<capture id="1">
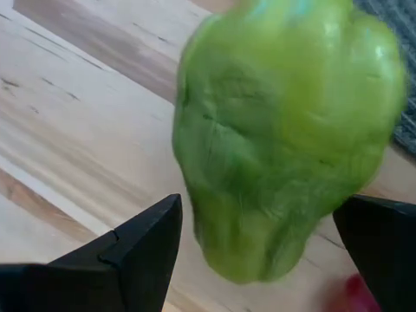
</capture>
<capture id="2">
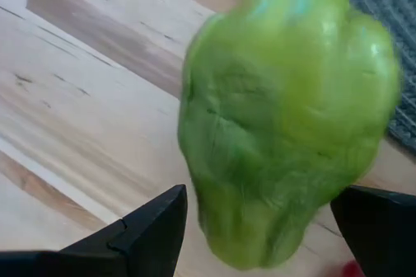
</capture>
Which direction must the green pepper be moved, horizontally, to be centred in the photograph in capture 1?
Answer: left
